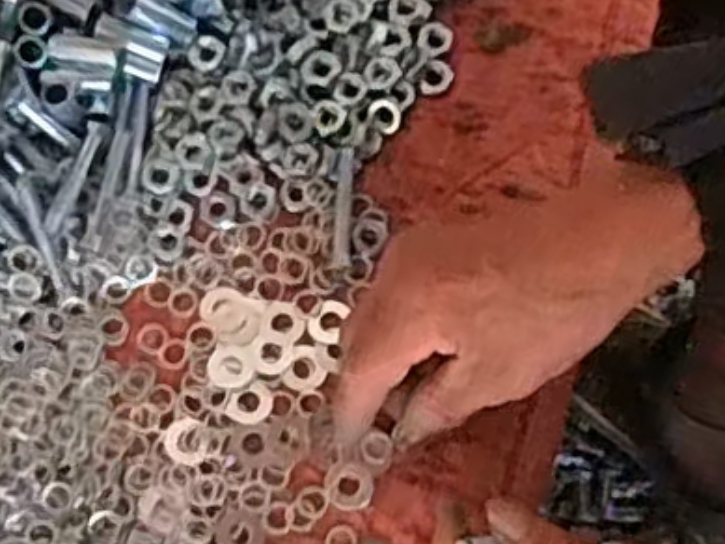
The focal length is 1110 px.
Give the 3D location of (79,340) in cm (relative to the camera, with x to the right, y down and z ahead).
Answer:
(-12.5, 3.1, 49.2)

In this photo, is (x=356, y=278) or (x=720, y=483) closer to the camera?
(x=356, y=278)

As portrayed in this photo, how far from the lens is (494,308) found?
414mm

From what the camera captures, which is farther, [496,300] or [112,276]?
[112,276]

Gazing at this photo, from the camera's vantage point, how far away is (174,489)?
1.559ft

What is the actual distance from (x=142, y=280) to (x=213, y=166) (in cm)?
6.1

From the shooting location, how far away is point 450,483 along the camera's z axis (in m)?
0.48

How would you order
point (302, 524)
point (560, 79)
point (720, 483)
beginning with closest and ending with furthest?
point (302, 524)
point (560, 79)
point (720, 483)

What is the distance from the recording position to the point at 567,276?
16.27 inches

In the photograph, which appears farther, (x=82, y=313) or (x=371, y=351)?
(x=82, y=313)

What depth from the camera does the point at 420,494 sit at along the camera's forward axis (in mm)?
477

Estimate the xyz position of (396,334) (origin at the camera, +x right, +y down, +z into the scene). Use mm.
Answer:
(13, 24, 423)

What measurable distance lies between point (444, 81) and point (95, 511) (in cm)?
25.1

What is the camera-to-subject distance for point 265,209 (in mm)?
511

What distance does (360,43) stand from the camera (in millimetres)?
524

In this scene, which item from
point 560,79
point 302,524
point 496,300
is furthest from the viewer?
point 560,79

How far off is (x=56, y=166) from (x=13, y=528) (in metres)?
0.16

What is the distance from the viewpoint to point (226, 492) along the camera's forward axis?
476 millimetres

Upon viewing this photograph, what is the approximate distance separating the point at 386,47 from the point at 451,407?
17.8cm

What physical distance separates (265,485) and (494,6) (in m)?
0.25

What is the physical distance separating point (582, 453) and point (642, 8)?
42.5 cm

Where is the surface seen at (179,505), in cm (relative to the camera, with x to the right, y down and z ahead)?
(-7.9, 10.1, 47.3)

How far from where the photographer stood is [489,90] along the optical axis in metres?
0.53
